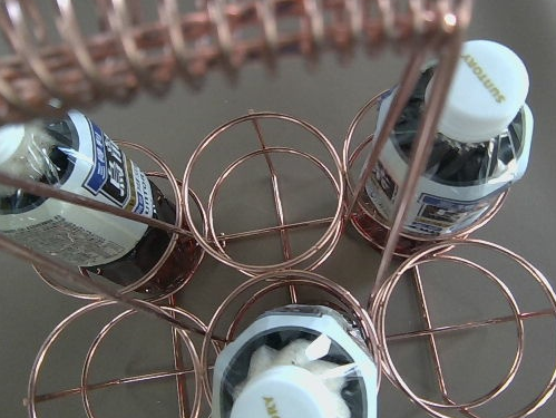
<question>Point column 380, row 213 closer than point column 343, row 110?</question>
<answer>Yes</answer>
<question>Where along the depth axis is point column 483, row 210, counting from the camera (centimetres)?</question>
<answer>About 23.5 cm</answer>
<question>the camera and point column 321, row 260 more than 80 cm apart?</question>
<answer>No</answer>
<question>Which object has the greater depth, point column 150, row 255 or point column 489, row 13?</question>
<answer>Point column 489, row 13</answer>
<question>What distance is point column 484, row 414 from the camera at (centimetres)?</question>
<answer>About 34.4 cm</answer>
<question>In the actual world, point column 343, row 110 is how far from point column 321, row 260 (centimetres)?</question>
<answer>About 12.4 cm</answer>
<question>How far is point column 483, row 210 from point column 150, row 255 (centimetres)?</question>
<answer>About 18.6 cm</answer>
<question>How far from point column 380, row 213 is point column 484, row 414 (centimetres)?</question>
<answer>About 16.8 cm</answer>
